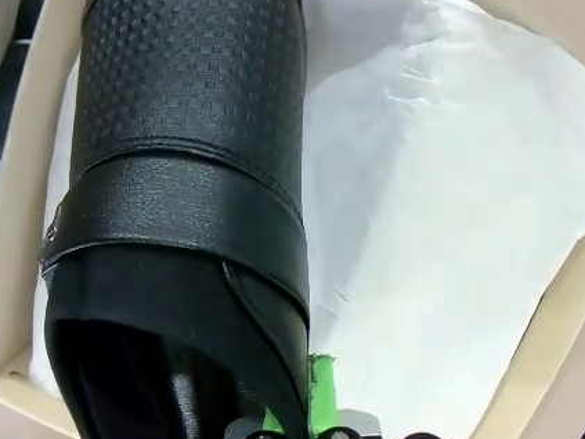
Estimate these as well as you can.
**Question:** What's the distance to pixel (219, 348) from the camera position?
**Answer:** approx. 3.6 in

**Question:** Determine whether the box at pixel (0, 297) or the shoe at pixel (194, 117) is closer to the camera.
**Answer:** the shoe

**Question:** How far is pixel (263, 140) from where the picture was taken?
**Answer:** approx. 4.4 in

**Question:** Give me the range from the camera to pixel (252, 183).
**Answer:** approx. 4.2 in

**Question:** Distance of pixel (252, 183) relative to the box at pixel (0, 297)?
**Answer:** approx. 11.7 in

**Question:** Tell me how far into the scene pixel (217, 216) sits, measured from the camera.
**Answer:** approx. 3.9 in

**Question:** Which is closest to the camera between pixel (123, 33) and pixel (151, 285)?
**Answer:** pixel (151, 285)

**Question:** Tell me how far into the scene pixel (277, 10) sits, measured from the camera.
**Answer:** approx. 4.7 in

